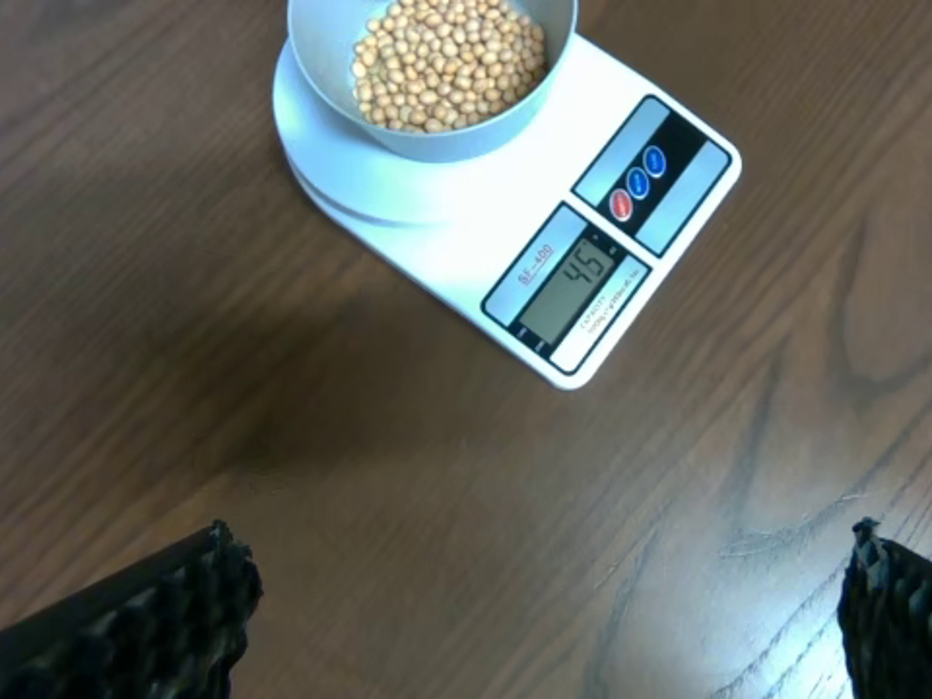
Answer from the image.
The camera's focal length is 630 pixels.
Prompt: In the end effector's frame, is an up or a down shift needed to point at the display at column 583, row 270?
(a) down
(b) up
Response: a

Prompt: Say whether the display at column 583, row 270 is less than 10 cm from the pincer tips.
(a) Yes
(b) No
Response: b

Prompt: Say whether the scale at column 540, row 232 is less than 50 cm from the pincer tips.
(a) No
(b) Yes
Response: b

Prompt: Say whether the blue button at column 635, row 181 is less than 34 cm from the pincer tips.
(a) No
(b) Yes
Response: b

